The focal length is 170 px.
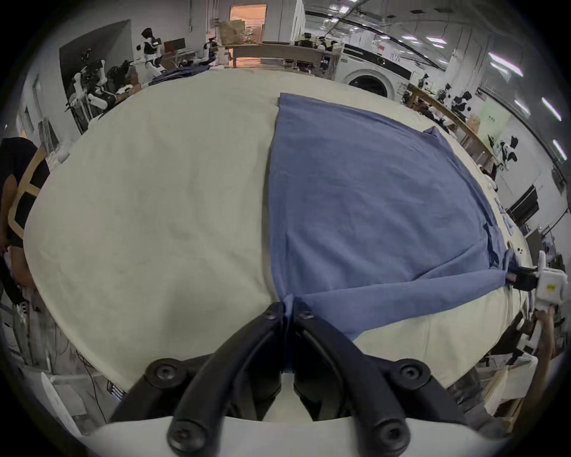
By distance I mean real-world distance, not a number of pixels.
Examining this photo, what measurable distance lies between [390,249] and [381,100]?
785 millimetres

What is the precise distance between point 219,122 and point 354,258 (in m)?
0.28

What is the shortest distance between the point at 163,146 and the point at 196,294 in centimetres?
21.5

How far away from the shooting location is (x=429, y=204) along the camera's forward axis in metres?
0.21

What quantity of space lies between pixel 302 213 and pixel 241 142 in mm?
131

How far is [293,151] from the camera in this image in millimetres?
202

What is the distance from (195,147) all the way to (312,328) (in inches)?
9.41

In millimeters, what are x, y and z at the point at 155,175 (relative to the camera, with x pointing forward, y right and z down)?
(162, -160, -66)

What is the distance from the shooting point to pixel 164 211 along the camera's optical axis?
145 mm

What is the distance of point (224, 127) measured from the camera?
0.719 ft

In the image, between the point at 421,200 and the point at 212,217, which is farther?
the point at 421,200

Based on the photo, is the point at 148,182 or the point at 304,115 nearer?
the point at 148,182

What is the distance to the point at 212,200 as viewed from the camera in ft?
0.51

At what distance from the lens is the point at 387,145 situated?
0.835 ft

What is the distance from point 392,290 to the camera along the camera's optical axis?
141 millimetres

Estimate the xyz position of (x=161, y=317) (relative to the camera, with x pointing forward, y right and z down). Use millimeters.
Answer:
(107, -107, 76)

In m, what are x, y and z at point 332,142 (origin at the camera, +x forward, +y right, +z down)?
(0.223, 0.069, -0.127)

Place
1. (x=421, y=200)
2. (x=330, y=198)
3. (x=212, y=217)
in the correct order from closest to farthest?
(x=212, y=217) → (x=330, y=198) → (x=421, y=200)

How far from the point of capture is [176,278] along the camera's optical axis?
123 mm

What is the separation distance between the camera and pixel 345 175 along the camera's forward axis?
0.630 feet

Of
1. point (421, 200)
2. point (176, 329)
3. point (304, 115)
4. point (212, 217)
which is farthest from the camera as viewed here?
point (304, 115)

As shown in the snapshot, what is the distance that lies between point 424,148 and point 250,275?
0.47 m
